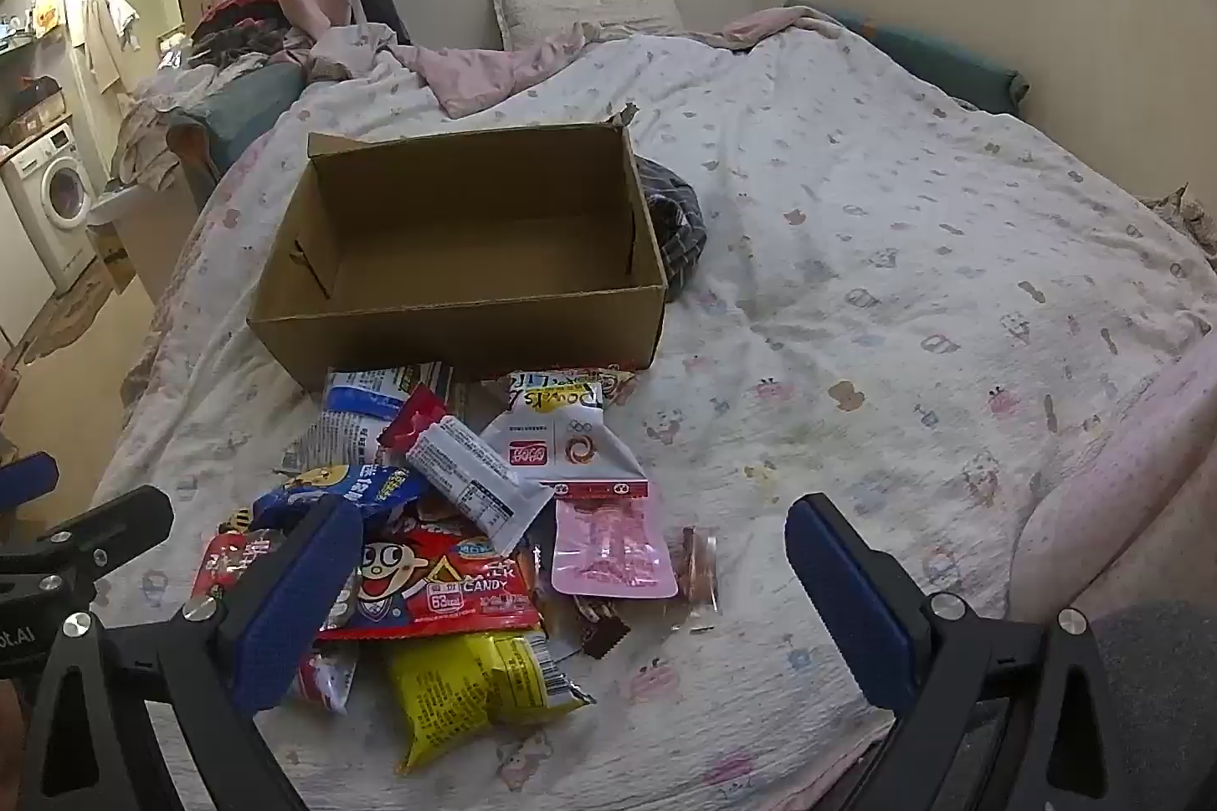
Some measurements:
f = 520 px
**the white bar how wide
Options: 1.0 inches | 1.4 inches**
1.4 inches

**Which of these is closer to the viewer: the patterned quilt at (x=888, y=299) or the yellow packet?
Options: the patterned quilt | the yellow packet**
the yellow packet

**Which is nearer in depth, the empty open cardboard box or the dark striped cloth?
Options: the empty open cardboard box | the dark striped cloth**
the empty open cardboard box

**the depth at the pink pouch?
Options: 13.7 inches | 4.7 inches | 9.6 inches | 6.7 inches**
9.6 inches

